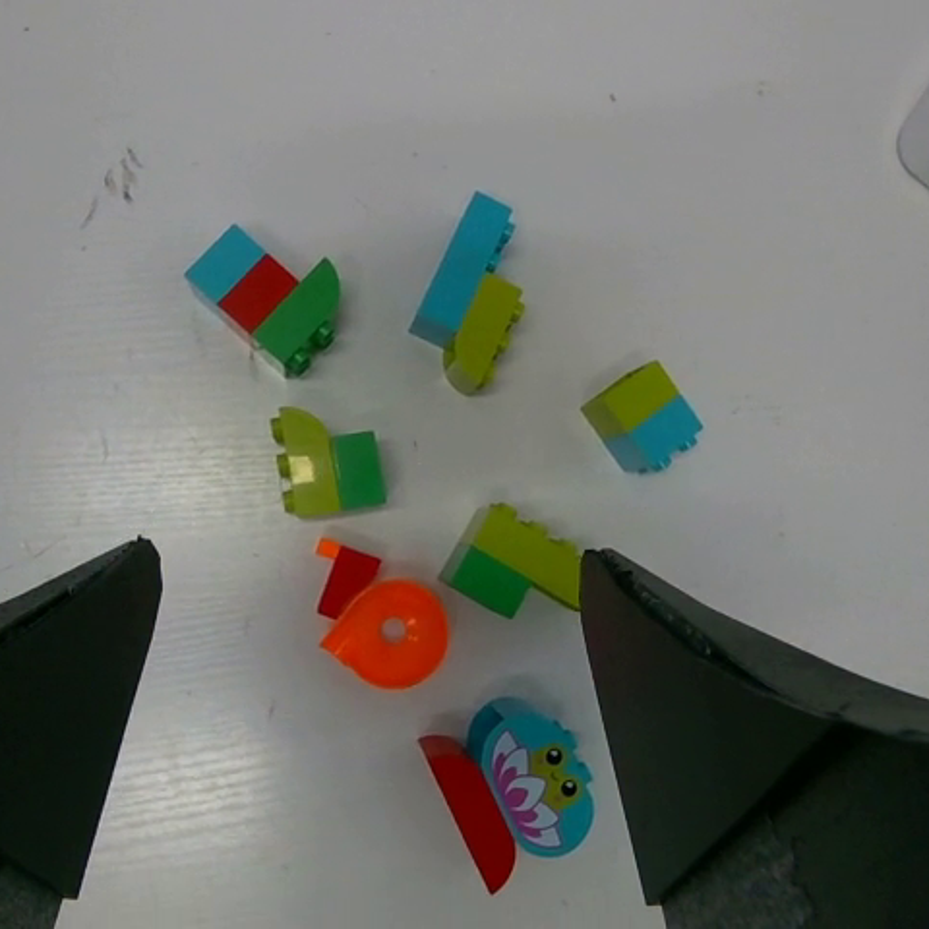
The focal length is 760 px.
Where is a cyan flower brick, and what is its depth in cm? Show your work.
Position in the image: (537, 775)
Endpoints: (500, 701), (575, 848)
Size in pixels = sqrt((575 - 500)^2 + (848 - 701)^2) = 165 px
Real size: about 6.7 cm
Distance = focal length * real size / size in pixels = 760 * 6.7 / 165 = 30.9 cm
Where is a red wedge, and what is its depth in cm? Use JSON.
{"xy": [467, 811], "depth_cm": 31.7}
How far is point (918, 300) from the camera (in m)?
0.393
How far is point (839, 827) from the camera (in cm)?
6.2
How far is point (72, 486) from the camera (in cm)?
34.0
